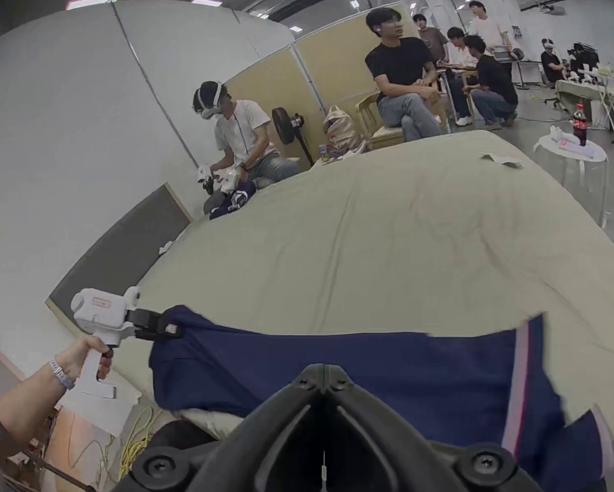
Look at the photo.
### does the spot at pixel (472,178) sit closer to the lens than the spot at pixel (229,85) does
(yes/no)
yes

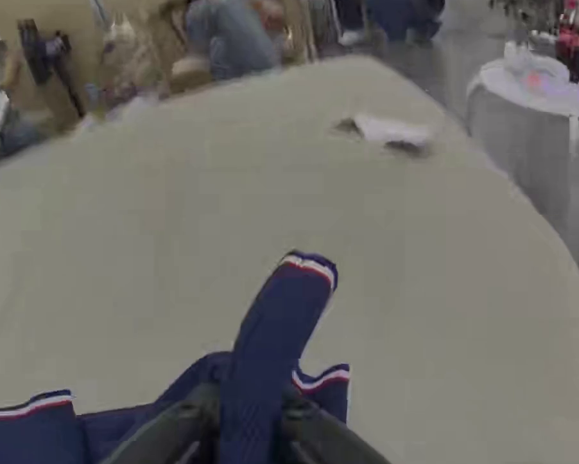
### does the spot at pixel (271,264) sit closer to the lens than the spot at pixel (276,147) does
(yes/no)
yes

